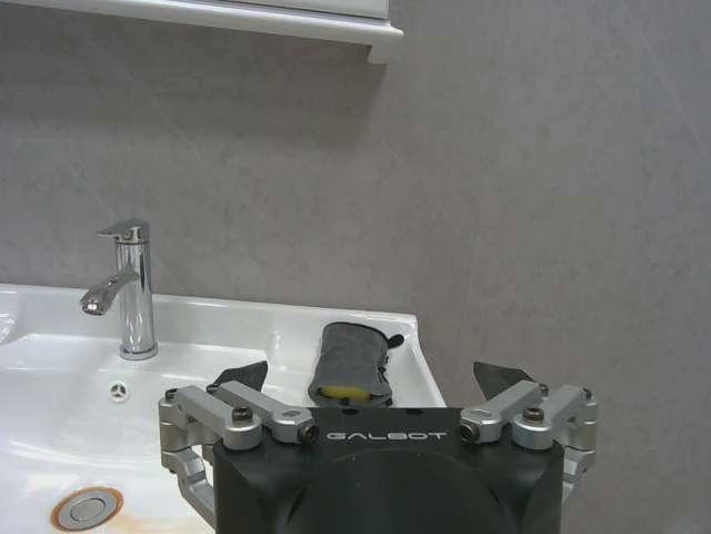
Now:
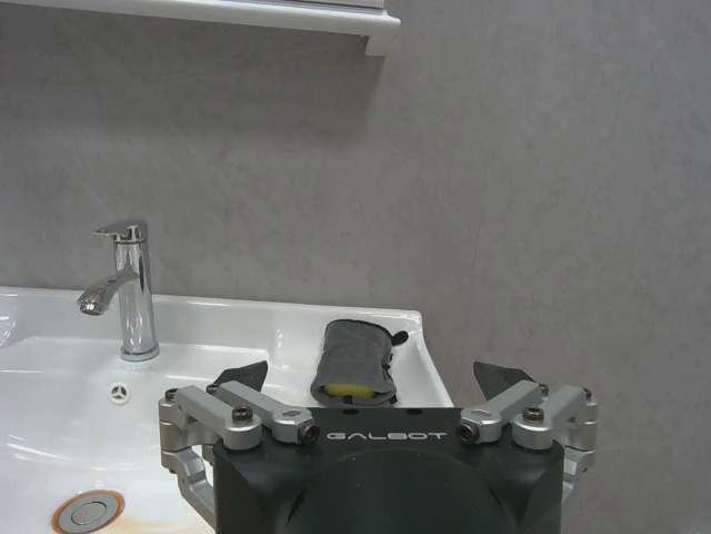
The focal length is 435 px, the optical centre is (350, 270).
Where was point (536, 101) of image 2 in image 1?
[533, 111]
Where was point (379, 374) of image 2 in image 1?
[375, 377]
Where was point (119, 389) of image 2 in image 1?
[118, 388]
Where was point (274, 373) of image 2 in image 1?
[273, 374]
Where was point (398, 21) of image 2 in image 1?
[400, 32]
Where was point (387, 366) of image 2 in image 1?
[382, 369]
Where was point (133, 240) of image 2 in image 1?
[135, 241]
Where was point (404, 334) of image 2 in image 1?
[400, 337]
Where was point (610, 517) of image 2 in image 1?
[597, 518]
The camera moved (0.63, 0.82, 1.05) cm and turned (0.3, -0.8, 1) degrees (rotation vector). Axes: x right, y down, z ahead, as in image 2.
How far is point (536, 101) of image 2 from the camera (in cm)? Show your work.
In image 1: (533, 111)
Lens distortion: small
Without the rotation = (533, 111) rotated by (-0.3, 0.8, -1) degrees = (537, 109)
Disparity in y = 109 − 101 = 8 px, too small to triangulate
Estimated depth ≈ 62.4 cm
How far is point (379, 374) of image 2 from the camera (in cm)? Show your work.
In image 1: (375, 377)
Lens distortion: small
Without the rotation = (375, 377) rotated by (-0.3, 0.8, -1) degrees = (383, 379)
Disparity in y = 379 − 374 = 5 px, too small to triangulate
Estimated depth ≈ 52.8 cm
